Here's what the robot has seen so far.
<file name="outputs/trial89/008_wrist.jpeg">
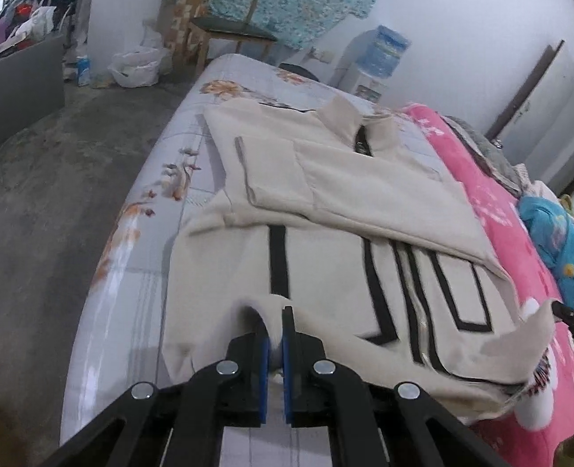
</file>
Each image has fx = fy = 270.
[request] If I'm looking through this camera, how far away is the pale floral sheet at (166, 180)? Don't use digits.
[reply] two hundred forty-seven millimetres
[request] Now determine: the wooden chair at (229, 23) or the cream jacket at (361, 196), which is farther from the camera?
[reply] the wooden chair
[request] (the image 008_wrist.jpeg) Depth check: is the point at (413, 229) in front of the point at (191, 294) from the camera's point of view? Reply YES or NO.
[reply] NO
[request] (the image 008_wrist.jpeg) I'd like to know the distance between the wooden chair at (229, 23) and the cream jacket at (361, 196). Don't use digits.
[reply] one thousand four hundred four millimetres
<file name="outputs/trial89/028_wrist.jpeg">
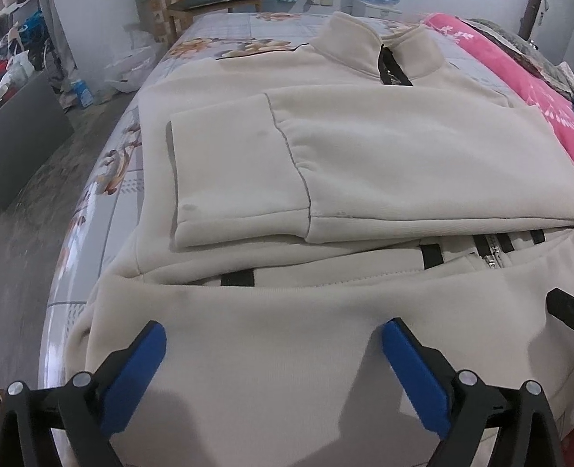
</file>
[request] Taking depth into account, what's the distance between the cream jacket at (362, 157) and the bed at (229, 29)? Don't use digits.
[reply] three hundred ninety-two millimetres
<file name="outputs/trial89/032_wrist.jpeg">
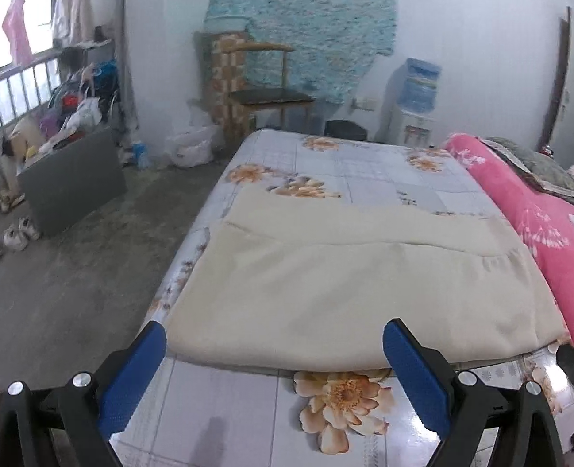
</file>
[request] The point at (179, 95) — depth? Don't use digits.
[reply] one thousand five hundred fifteen millimetres
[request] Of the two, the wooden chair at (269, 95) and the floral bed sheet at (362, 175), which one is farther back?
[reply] the wooden chair
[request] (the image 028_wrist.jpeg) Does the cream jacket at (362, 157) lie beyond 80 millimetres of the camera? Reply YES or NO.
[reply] YES
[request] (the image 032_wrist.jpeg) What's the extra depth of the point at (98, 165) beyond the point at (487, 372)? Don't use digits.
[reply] eight hundred seventy-seven millimetres
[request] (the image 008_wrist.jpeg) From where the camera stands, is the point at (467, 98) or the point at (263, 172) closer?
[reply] the point at (263, 172)
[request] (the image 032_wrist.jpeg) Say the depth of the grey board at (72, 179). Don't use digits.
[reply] nine hundred eighty-six millimetres
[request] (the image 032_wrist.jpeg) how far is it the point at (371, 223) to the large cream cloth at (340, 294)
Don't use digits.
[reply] one hundred eighteen millimetres
